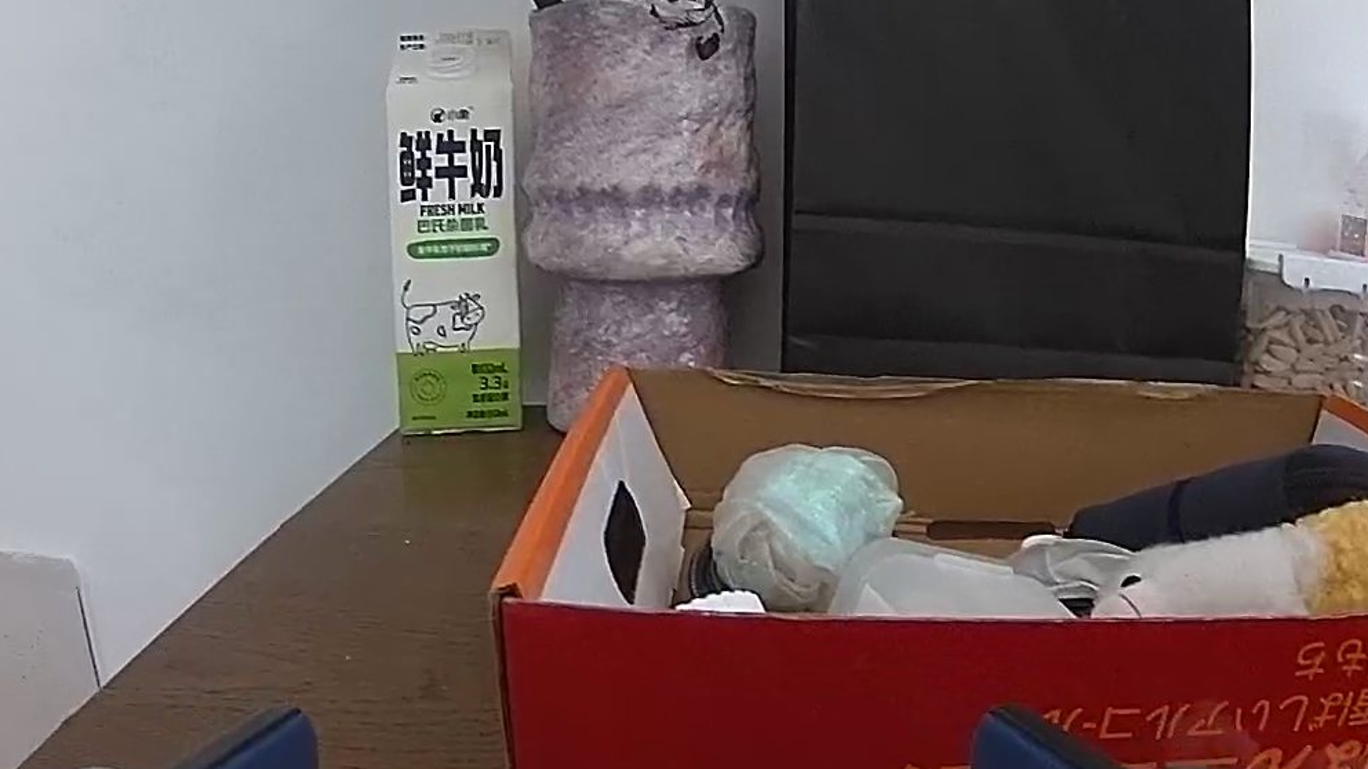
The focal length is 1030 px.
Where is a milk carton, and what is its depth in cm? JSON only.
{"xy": [457, 243], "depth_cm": 54.5}
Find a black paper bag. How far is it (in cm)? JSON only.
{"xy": [1015, 132], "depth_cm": 48.3}
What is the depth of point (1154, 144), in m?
0.47
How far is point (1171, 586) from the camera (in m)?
0.25
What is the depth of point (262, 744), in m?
0.12
